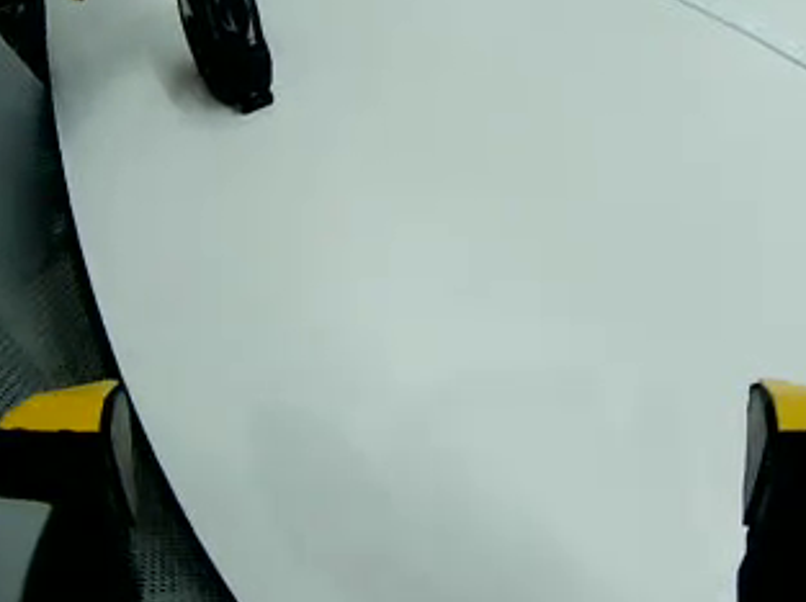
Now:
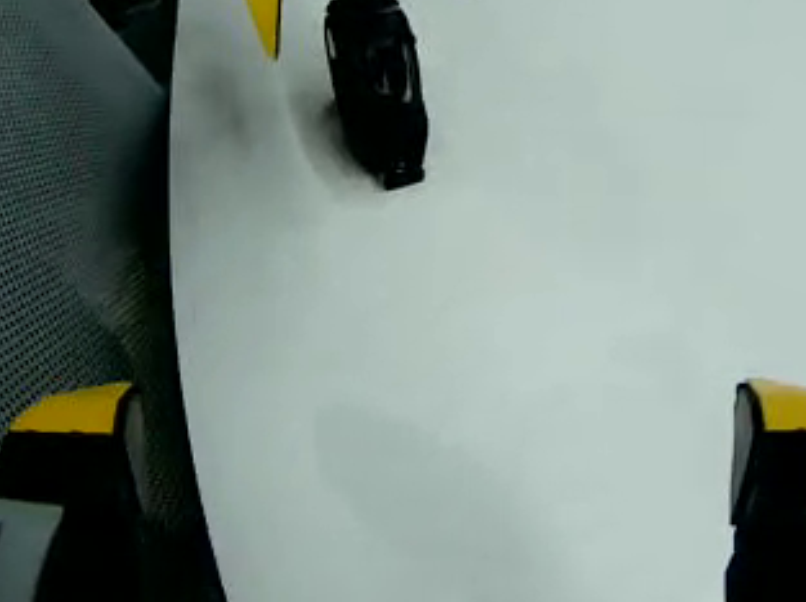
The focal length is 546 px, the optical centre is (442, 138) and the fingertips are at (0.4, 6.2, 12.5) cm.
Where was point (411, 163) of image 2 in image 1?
[262, 90]
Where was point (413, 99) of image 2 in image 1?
[256, 36]
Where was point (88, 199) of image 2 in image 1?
out of view
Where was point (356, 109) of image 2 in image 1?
[210, 54]
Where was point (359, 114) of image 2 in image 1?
[212, 58]
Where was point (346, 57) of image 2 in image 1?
[198, 14]
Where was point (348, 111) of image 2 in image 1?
[204, 60]
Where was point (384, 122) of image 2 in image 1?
[235, 61]
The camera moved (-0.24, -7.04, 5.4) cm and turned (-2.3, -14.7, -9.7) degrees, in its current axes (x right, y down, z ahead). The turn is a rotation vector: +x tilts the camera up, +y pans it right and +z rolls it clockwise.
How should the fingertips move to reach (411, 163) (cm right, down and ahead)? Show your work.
Match in image 1: (262, 90)
Lens distortion: small
Without the rotation = (262, 90) rotated by (2.3, 14.7, 9.7) degrees = (419, 54)
Shift in y = 54 - 163 = -109 px
Pixels from centre = 54 - 138 = -84 px
Depth = (focal length * move down - pixels from centre * move ahead) / shift = (546 * (-7.04) - (-84) * 5.4) / (-109) = (-3843.84 - (-453.6)) / (-109) = -3390.24 / (-109) = 31.1 cm
Right of the camera = (x - centre x) * depth / focal length = (411 - 442) * 31.1 / 546 = -1.8 cm
Down from the camera = (y - centre y) * depth / focal length = (163 - 138) * 31.1 / 546 = 1.4 cm
Offset = (right, down, depth) - fingertips = (-1.8, 1.4, 31.1) - (0.4, 6.2, 12.5) = (-2.2, -4.8, 18.6) cm
Between the fingers? no
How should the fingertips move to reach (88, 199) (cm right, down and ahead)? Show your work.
Match in image 1: out of view, so can't triangulate
Depth by eye ≈ 25.0 cm
Right of the camera ≈ -19.2 cm
Down from the camera ≈ 3.3 cm
Offset = (right, down, depth) - fingertips = (-19.2, 3.3, 25.0) - (0.4, 6.2, 12.5) = (-19.6, -2.9, 12.5) cm
Between the fingers? no
